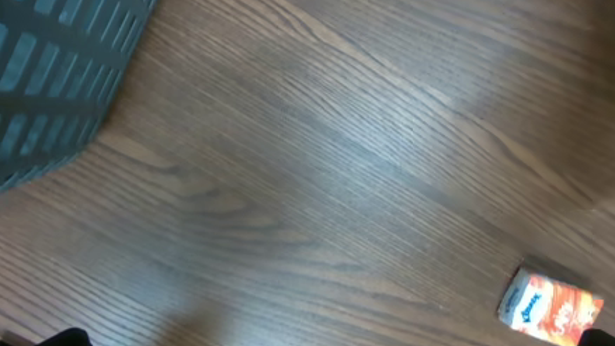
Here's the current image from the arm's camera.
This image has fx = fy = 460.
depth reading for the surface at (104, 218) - 39.0 centimeters
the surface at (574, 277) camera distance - 41.0 centimeters
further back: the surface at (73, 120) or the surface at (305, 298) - the surface at (305, 298)
